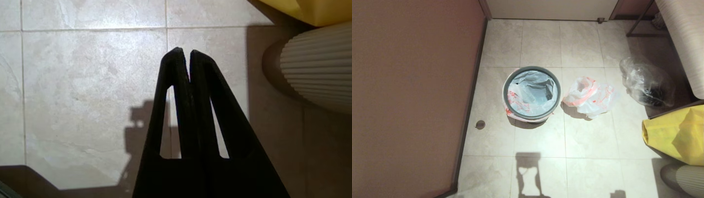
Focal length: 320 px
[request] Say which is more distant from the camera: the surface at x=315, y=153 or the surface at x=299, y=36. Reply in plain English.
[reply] The surface at x=315, y=153, I'd say.
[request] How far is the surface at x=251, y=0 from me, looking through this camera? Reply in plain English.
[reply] 69.7 centimetres.
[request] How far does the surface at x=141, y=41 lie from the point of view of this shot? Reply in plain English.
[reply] 66.7 centimetres, roughly.
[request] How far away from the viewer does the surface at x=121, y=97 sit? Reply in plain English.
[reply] It's roughly 67.1 centimetres from the lens.
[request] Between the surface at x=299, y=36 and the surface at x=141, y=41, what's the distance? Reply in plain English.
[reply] roughly 31.9 centimetres
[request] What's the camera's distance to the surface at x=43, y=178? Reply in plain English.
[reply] The camera is 66.4 centimetres from the surface at x=43, y=178.
